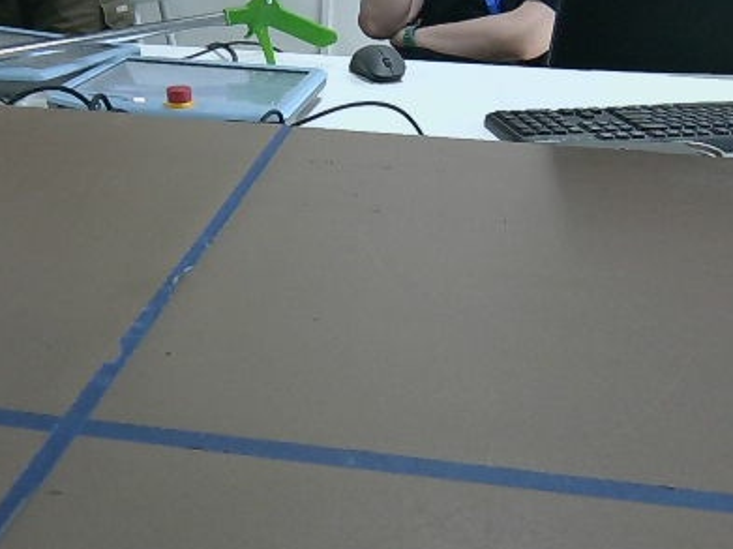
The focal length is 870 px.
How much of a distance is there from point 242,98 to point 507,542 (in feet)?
2.628

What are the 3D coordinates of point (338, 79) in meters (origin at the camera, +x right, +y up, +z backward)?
(-0.040, 0.278, -1.227)

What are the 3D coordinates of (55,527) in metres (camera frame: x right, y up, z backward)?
(-0.106, -0.086, -0.296)

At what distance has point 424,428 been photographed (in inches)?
13.96

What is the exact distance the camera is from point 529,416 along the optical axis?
0.365 metres

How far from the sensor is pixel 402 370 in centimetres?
39.1

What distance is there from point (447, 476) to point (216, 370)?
0.116m

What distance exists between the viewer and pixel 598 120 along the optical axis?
1025 millimetres

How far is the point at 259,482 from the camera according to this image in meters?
0.321

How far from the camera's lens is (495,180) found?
0.608 m

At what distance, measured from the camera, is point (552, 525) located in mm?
309

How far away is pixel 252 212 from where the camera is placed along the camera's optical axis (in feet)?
1.773

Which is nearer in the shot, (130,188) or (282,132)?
(130,188)

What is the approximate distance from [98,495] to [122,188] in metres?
0.299

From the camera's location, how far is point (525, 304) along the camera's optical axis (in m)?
0.452

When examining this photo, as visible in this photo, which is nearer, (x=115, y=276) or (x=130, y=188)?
(x=115, y=276)

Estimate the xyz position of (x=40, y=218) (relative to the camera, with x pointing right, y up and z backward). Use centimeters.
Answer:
(-19.8, 3.4, -52.0)

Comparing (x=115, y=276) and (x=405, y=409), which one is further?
(x=115, y=276)

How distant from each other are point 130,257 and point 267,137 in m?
0.223

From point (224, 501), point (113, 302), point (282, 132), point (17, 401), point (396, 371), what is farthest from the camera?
point (282, 132)

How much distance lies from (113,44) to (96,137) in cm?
56.4

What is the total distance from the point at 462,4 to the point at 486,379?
4.486 ft

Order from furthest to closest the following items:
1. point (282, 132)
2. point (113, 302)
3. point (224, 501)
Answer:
point (282, 132) > point (113, 302) > point (224, 501)
